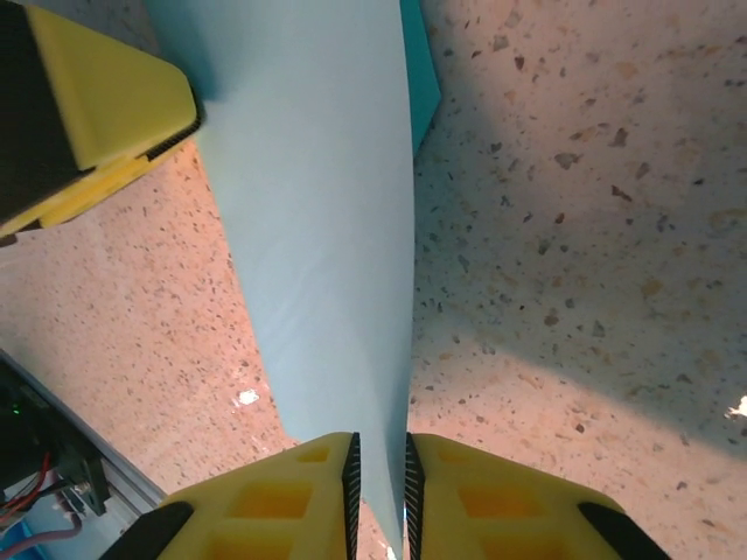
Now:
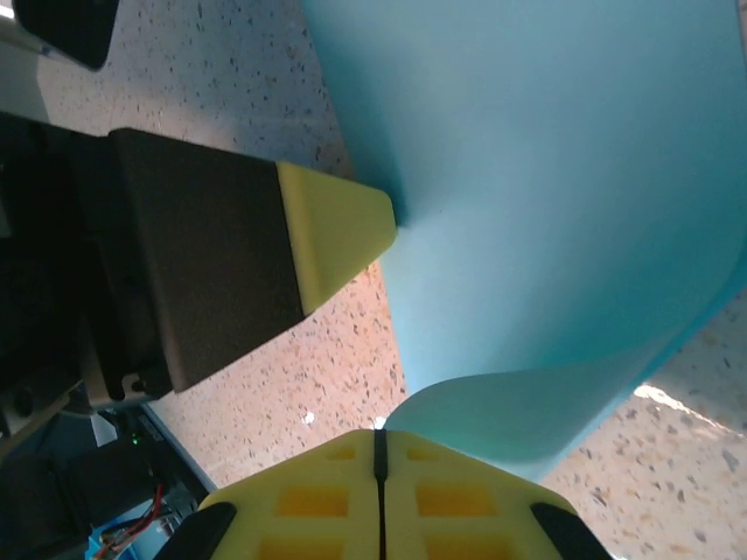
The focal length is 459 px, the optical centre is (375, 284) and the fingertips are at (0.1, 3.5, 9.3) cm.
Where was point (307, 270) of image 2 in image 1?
[77, 123]
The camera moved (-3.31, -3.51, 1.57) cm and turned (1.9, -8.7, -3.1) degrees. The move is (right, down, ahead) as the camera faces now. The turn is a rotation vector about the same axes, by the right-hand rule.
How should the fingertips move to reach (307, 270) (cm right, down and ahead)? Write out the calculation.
In image 1: (77, 123)
Lens distortion: small
Without the rotation = (77, 123) rotated by (-1.9, 8.7, 3.1) degrees = (178, 139)
Disparity in y = 139 - 270 = -131 px
Pixels from centre = 139 - 284 = -145 px
Depth = (focal length · move down - pixels from centre · move ahead) / disparity = (459 · (-3.51) - (-145) · 1.57) / (-131) = (-1611.09 - (-227.65)) / (-131) = -1383.44 / (-131) = 10.6 cm
Right of the camera = (x - centre x) · depth / focal length = (307 - 375) · 10.6 / 459 = -1.6 cm
Down from the camera = (y - centre y) · depth / focal length = (270 - 284) · 10.6 / 459 = -0.3 cm
From the fingertips = (right, down, depth) - fingertips = (-1.6, -0.3, 10.6) - (0.1, 3.5, 9.3) = (-1.7, -3.8, 1.3) cm
Between the fingers? no
